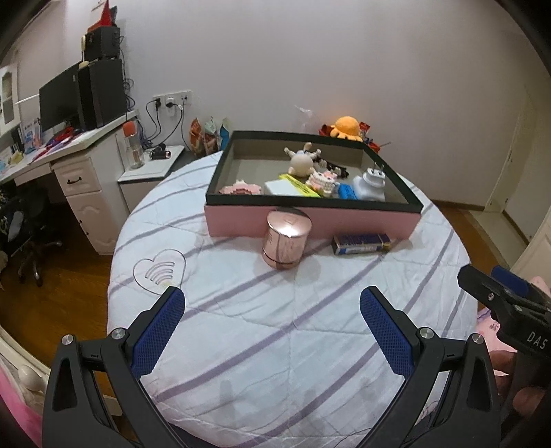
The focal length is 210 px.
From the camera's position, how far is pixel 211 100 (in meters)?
1.041

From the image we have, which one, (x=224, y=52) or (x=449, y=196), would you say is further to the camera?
(x=449, y=196)

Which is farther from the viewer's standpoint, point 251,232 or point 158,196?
point 158,196

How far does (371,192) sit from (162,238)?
300 millimetres

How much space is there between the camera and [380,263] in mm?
235

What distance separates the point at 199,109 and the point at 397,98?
4.203ft

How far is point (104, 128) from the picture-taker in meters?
0.704

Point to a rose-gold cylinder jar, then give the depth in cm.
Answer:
[286,238], 19.8 cm

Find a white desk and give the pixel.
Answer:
[79,162]

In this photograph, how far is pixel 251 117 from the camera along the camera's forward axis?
1131 millimetres

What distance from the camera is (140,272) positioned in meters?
0.202

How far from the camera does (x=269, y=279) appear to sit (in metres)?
0.213

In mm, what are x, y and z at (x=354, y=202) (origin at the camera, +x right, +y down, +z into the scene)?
(95, -28, 228)

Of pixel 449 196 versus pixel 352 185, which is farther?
pixel 449 196

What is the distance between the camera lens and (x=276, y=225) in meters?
0.204

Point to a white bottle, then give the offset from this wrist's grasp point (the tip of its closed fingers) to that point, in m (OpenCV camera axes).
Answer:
(371, 184), offset (0.152, -0.098, 0.161)

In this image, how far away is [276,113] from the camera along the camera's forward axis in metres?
1.123

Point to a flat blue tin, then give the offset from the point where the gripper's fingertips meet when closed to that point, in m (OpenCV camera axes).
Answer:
[360,243], offset (0.110, -0.014, 0.112)

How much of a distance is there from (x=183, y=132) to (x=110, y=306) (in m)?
1.239

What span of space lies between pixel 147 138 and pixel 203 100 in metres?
0.443

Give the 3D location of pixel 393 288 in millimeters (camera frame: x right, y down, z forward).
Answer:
(140, 70, 205)
